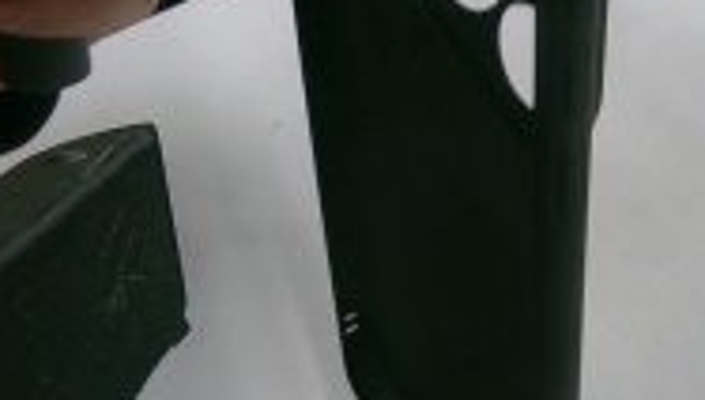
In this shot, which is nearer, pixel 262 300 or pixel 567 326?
pixel 567 326

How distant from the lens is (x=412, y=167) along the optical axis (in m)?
0.156

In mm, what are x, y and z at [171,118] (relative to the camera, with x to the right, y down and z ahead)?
(-88, -41, 437)

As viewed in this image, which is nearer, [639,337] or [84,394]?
[84,394]

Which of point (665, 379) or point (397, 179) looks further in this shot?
point (665, 379)

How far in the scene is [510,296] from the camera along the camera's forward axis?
0.143 m

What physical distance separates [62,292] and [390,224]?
10.2 centimetres

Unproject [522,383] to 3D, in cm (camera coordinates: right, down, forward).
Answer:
(3.1, 3.4, 14.9)

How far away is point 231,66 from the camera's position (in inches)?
17.91

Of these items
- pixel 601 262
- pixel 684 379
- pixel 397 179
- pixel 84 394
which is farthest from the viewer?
pixel 601 262

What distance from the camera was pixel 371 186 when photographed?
0.563ft

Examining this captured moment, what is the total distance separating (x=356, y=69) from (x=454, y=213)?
0.034 meters

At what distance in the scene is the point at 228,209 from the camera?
1.213ft

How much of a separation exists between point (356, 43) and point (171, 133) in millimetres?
286

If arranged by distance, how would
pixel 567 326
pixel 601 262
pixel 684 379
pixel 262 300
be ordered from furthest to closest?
pixel 262 300 → pixel 601 262 → pixel 684 379 → pixel 567 326

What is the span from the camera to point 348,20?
15.5 centimetres

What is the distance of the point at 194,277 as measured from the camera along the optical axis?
34.8cm

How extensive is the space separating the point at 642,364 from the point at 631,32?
177mm

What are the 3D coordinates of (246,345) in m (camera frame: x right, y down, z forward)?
(-0.036, 0.052, 0.312)

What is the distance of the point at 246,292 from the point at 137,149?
0.248 metres

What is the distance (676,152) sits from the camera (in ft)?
0.986

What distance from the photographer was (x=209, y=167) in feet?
1.300

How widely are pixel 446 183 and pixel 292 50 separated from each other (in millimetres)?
310
